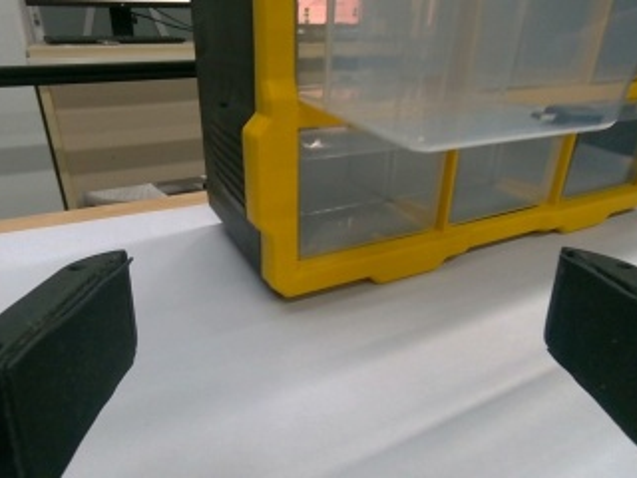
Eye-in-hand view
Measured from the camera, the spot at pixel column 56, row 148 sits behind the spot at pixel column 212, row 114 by 89.5 centimeters.
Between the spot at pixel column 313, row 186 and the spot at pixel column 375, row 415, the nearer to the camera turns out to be the spot at pixel column 375, row 415.
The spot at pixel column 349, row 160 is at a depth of 26.0 centimeters.
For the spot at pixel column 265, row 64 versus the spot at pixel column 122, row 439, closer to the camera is the spot at pixel column 122, row 439.
